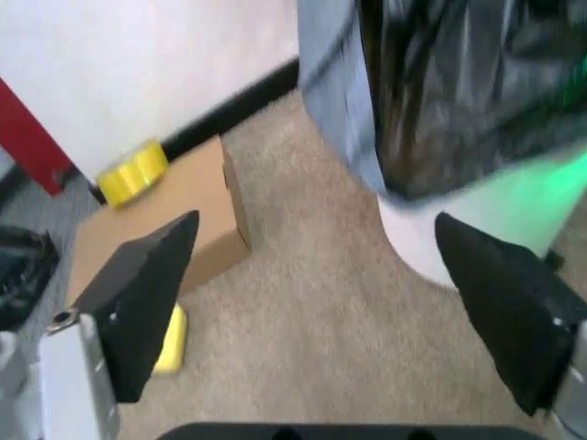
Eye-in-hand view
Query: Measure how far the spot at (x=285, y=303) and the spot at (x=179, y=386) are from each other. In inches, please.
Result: 6.4
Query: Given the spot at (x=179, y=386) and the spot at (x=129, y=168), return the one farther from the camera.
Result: spot at (x=129, y=168)
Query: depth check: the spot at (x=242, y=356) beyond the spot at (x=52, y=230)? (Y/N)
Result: N.
